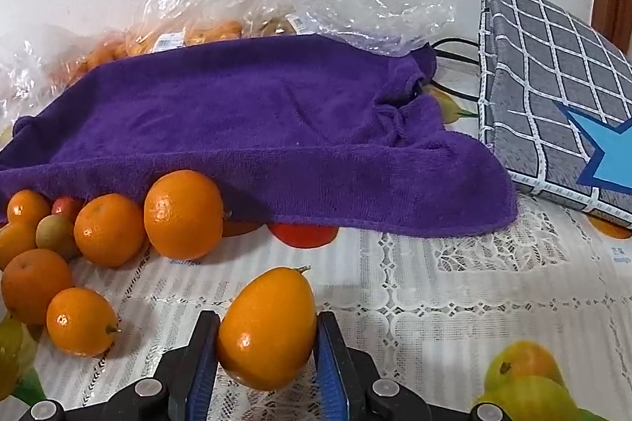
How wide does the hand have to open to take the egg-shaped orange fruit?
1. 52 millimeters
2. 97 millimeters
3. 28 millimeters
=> 3.
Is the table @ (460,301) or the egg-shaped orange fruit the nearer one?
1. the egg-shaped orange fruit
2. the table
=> 1.
